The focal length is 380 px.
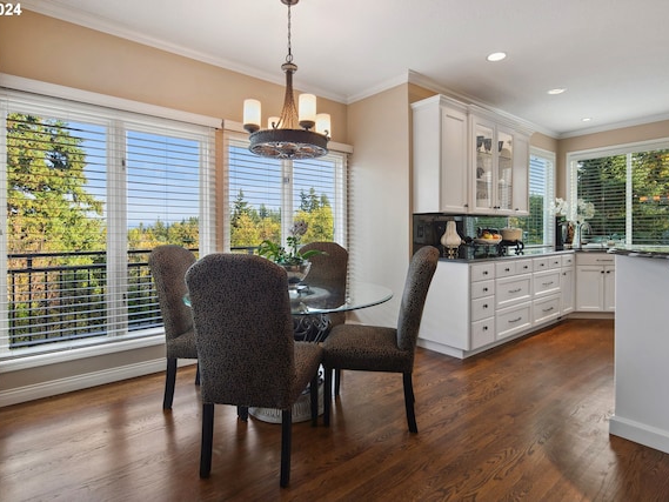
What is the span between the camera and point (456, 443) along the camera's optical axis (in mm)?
2030

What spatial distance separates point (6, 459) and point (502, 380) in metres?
3.10

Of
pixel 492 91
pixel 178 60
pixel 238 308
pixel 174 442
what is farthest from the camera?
pixel 492 91

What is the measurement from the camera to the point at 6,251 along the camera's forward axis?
8.19ft

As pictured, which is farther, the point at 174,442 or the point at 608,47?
the point at 608,47

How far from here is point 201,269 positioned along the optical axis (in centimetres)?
161

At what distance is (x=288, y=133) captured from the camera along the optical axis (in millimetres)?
2093

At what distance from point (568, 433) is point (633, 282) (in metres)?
0.92

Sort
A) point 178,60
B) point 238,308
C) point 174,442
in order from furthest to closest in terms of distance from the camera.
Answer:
1. point 178,60
2. point 174,442
3. point 238,308

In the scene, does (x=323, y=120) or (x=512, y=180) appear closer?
(x=323, y=120)

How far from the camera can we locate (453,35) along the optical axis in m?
2.94

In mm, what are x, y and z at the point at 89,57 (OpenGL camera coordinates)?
(-1752, 1392, -2782)

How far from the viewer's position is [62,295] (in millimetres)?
2698

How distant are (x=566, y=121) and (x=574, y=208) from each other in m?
1.24

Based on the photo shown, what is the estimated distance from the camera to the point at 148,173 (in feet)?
10.0

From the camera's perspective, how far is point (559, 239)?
17.7 ft

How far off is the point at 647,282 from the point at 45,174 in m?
3.74

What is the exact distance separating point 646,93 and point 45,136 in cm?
556

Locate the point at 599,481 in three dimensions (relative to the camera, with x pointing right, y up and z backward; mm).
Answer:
(1208, -1051, -1708)

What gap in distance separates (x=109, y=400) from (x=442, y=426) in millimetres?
2190

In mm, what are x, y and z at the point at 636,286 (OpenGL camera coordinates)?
(1640, -191, -2025)

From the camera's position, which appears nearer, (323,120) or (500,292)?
(323,120)

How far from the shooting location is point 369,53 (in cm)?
325
